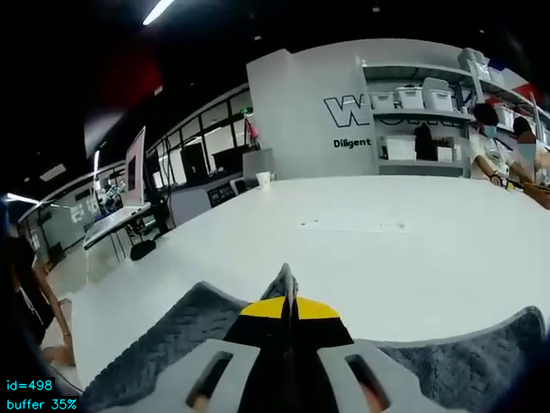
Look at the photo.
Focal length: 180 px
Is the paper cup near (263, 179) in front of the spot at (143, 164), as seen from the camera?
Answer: No
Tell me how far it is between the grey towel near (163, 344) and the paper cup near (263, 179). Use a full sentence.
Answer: The estimated distance from the paper cup near (263, 179) to the grey towel near (163, 344) is 0.81 m.
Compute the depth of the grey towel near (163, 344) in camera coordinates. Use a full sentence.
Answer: In this image, the depth of the grey towel near (163, 344) is roughly 0.14 m.
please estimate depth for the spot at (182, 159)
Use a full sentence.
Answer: The distance from the camera to the spot at (182, 159) is 2.42 m.
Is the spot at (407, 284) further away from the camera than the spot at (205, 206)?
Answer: No
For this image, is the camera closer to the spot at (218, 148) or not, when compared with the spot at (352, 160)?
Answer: No
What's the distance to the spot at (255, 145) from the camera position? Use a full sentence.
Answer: The spot at (255, 145) appears at a camera distance of 2.52 m.
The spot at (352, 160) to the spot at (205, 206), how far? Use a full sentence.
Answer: Taking depth into account, the spot at (352, 160) and the spot at (205, 206) are 2.07 m apart.
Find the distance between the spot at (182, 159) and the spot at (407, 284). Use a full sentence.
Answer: The real-world distance between the spot at (182, 159) and the spot at (407, 284) is approximately 3.00 m.
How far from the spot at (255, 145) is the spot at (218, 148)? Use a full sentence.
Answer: A straight line from the spot at (218, 148) to the spot at (255, 145) would be 1.89 m long.
